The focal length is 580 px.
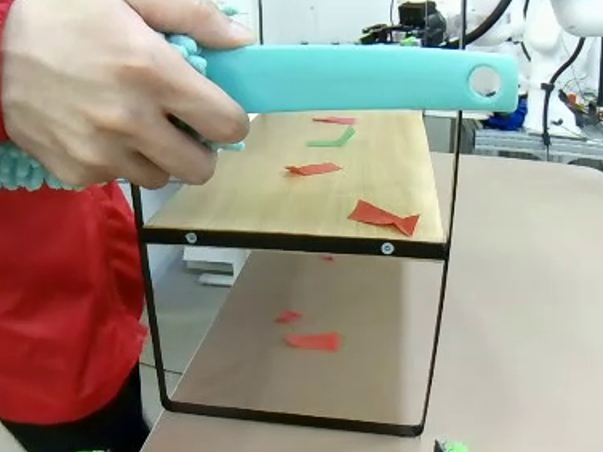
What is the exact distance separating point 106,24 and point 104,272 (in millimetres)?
424

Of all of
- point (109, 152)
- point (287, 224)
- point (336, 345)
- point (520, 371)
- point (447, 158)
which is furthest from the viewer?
point (447, 158)

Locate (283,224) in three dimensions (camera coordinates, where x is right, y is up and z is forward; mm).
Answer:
(-11, 1, 377)

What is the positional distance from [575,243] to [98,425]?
66.1 centimetres

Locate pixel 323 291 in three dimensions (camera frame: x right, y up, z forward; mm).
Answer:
(25, -70, 626)

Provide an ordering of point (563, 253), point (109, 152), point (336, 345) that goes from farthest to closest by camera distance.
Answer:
point (563, 253) > point (336, 345) > point (109, 152)

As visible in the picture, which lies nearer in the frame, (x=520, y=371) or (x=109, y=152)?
(x=109, y=152)

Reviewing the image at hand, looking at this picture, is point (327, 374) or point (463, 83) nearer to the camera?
point (463, 83)

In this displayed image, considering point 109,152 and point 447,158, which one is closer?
point 109,152

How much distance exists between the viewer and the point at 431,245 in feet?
1.166

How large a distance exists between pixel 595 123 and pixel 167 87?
2.426m

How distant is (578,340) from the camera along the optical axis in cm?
52.7

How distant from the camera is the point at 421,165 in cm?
49.8

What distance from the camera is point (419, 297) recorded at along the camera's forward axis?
0.609 metres

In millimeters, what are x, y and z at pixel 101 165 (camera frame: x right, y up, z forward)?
(-85, 27, 240)

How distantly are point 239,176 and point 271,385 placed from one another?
0.177 m

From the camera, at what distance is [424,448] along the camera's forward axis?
403 millimetres

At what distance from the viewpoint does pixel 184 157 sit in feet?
0.809

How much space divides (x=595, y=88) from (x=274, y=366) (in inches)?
121.56

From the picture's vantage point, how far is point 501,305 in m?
0.594

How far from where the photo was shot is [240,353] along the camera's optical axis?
1.705ft

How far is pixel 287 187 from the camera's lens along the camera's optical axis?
444 mm

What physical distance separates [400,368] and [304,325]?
11.1 centimetres
